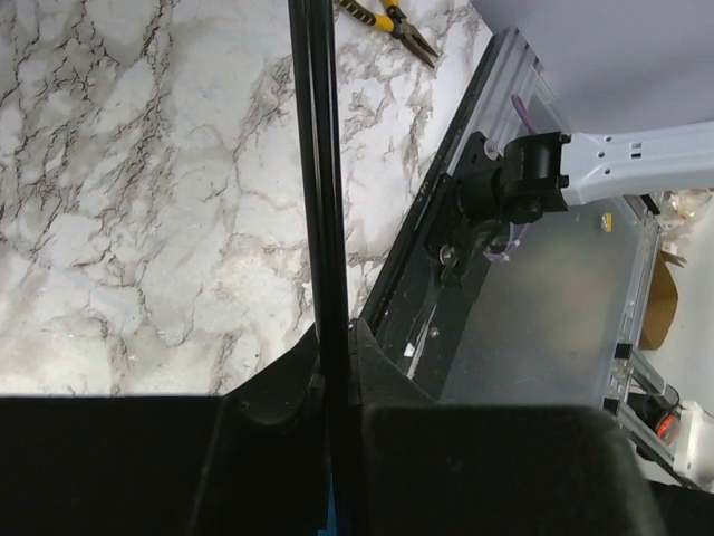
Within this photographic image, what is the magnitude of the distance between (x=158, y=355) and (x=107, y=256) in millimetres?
88

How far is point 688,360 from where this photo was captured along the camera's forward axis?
2.001m

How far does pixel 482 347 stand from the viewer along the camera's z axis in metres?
0.585

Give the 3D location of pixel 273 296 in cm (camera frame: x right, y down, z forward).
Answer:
(-8.2, 2.2, 41.6)

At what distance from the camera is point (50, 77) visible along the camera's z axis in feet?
1.057

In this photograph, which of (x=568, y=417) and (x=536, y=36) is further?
(x=536, y=36)

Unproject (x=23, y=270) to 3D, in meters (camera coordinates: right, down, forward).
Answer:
(-0.238, -0.002, 0.306)

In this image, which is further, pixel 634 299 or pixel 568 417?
pixel 634 299

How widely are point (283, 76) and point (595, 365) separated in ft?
2.239

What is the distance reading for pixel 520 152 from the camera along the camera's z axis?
471 mm

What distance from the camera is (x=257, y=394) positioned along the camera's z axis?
8.0cm

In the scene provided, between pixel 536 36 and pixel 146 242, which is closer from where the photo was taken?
pixel 146 242

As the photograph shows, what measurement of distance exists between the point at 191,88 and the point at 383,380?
1.245ft

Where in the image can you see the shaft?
[318, 168]

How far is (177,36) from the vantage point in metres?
0.378

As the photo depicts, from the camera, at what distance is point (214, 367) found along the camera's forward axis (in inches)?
14.94

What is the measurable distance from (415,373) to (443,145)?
0.961ft

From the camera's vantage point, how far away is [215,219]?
388mm
